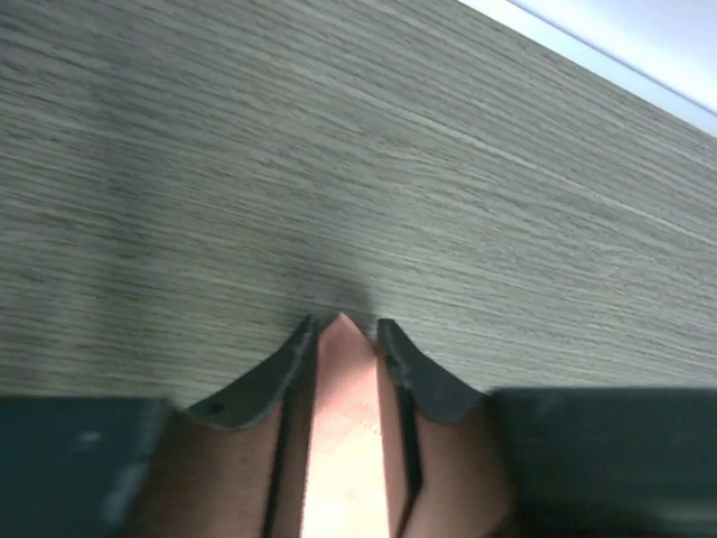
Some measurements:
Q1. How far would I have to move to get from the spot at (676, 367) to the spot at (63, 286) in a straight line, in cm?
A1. Best guess: 25.6 centimeters.

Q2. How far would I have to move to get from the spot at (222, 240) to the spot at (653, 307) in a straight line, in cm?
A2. Best guess: 18.9 centimeters.

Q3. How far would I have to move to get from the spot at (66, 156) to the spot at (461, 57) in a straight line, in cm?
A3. Best guess: 13.0 centimeters.

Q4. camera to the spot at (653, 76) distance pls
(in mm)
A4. Roughly 178 millimeters.

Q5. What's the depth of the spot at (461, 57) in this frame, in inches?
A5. Depth: 6.0 inches.

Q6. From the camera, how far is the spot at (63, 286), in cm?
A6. Close to 12.9 centimeters.

